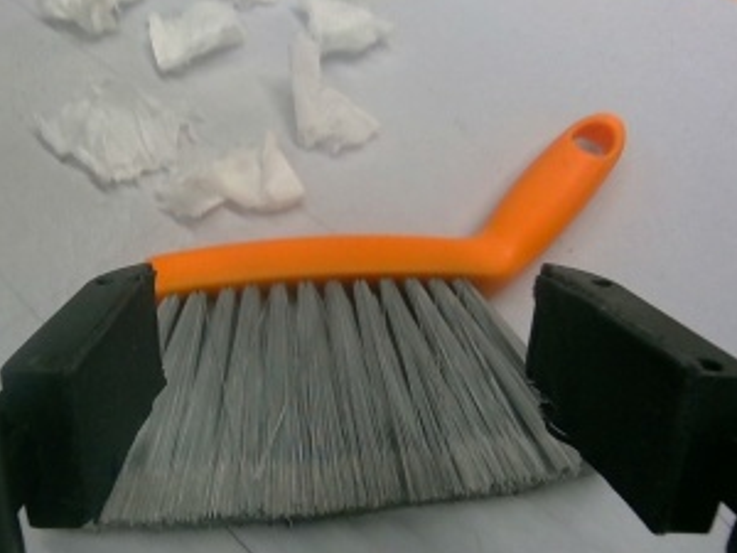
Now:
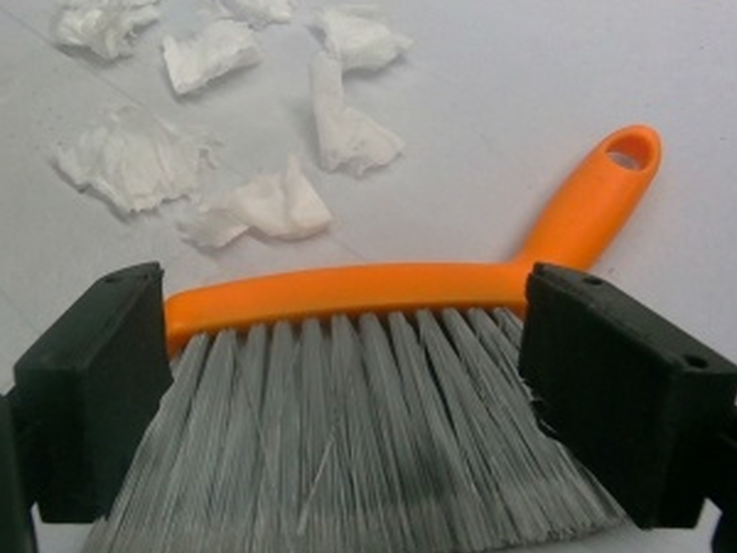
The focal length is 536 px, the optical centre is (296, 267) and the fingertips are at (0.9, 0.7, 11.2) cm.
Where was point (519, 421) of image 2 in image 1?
[470, 384]
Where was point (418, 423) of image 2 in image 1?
[376, 386]
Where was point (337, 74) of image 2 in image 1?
[316, 56]
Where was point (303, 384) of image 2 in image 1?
[268, 345]
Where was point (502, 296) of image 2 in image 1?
[463, 268]
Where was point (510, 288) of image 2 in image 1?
[472, 261]
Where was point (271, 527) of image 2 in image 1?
[231, 473]
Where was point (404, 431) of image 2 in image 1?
[362, 392]
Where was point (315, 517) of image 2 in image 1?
[273, 466]
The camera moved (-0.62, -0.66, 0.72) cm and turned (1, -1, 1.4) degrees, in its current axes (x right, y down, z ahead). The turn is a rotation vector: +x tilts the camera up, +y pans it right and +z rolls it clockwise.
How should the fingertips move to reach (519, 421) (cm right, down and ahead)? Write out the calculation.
Match in image 1: (470, 384)
Lens distortion: small
With the camera's turn undone = (470, 384) rotated by (-1, 1, -1.4) degrees = (484, 390)
Parallax in x = 484 - 519 = -35 px
Pixels from centre = 484 - 296 = 188 px
Depth = (focal length * move right - pixels from centre * move ahead) / parallax = (536 * (-0.62) - 188 * 0.72) / (-35) = (-332.32 - 135.36) / (-35) = -467.68 / (-35) = 13.4 cm
Right of the camera = (x - centre x) * depth / focal length = (519 - 296) * 13.4 / 536 = 5.6 cm
Down from the camera = (y - centre y) * depth / focal length = (421 - 267) * 13.4 / 536 = 3.8 cm
Offset = (right, down, depth) - fingertips = (5.6, 3.8, 13.4) - (0.9, 0.7, 11.2) = (4.7, 3.1, 2.2) cm
If I closed now, would that point be between the fingertips? no
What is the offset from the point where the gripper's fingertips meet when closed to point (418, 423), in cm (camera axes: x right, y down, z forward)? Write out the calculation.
Match in image 1: (376, 386)
Lens distortion: small
With the camera's turn undone = (376, 386) rotated by (-1, 1, -1.4) degrees = (389, 394)
Parallax in x = 389 - 418 = -29 px
Pixels from centre = 389 - 296 = 93 px
Depth = (focal length * move right - pixels from centre * move ahead) / parallax = (536 * (-0.62) - 93 * 0.72) / (-29) = (-332.32 - 66.96) / (-29) = -399.28 / (-29) = 13.8 cm
Right of the camera = (x - centre x) * depth / focal length = (418 - 296) * 13.8 / 536 = 3.1 cm
Down from the camera = (y - centre y) * depth / focal length = (423 - 267) * 13.8 / 536 = 4.0 cm
Offset = (right, down, depth) - fingertips = (3.1, 4.0, 13.8) - (0.9, 0.7, 11.2) = (2.2, 3.3, 2.6) cm
If I closed now, would that point be between the fingertips? no
